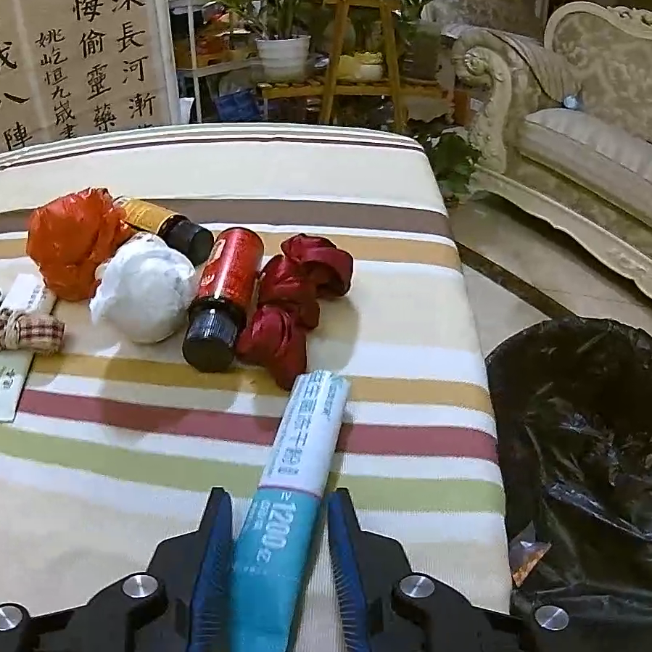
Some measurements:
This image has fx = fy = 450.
Which direction in the image, down or up, should the blue-and-white tube at pixel 273,544 be moved toward the red bottle at pixel 228,275?
Up.
In this photo, with respect to the white tissue ball at pixel 143,295, does the blue-and-white tube at pixel 273,544 appear left or right?
Right.
What 3D move in camera directions (left/right, up/down, forward/back) takes the red bottle at pixel 228,275 to the position of the white tissue ball at pixel 143,295? Answer in m.
Left 0.027 m, down 0.013 m, back 0.025 m.
Relative to the camera, is the blue-and-white tube at pixel 273,544 closer or farther than the red bottle at pixel 228,275?
Closer.
Can you tell me if the red bottle at pixel 228,275 is narrow enough for a gripper that opens to 0.04 m?
Yes.
